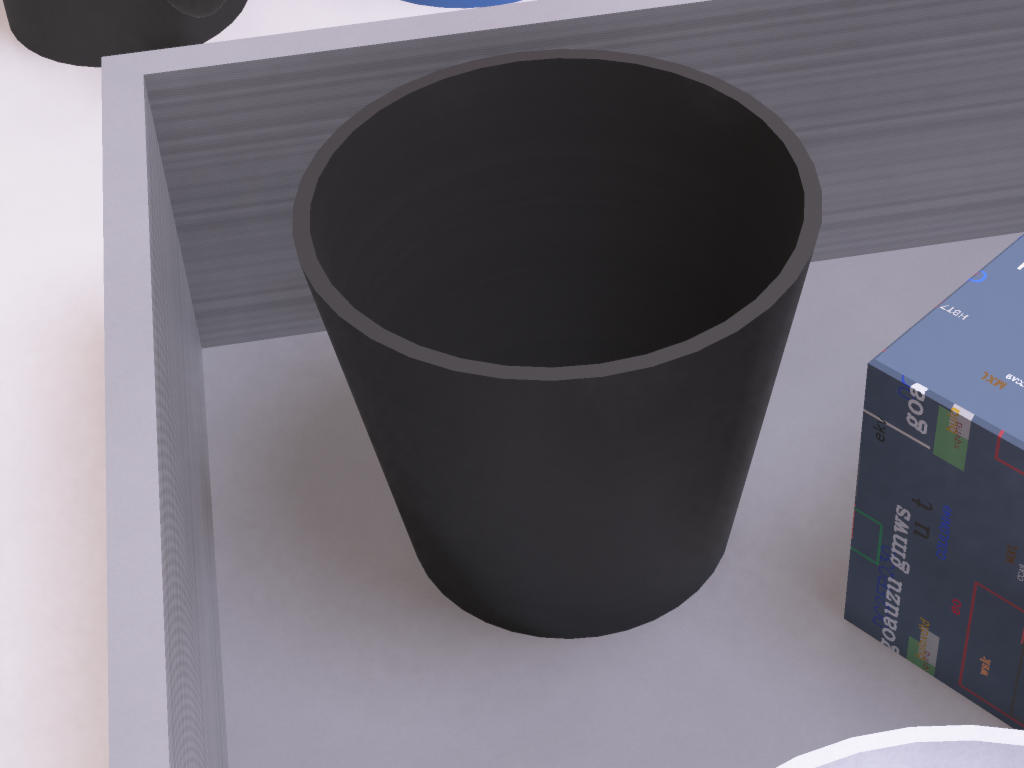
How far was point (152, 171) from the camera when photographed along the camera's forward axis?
0.381 metres

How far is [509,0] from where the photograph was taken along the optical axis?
0.539 meters

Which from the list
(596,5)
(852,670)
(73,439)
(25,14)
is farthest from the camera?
(25,14)

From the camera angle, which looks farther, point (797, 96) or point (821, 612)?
point (797, 96)

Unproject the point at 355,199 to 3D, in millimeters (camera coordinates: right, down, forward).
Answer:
(-28, -33, 366)

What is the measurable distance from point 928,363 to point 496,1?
0.242 meters

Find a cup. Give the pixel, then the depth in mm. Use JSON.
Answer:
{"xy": [562, 271], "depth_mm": 401}

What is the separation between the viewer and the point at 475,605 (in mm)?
377

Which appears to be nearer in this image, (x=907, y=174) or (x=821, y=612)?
(x=821, y=612)

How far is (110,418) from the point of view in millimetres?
322

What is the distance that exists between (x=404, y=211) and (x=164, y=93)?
2.21 inches

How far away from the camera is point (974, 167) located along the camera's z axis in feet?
1.444

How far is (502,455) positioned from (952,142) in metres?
0.155

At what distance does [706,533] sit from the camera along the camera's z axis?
1.203ft

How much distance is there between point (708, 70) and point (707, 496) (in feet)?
0.332

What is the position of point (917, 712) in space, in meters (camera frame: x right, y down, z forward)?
(0.072, 0.059, 0.360)

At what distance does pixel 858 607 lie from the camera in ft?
1.214

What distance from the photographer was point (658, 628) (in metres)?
0.377
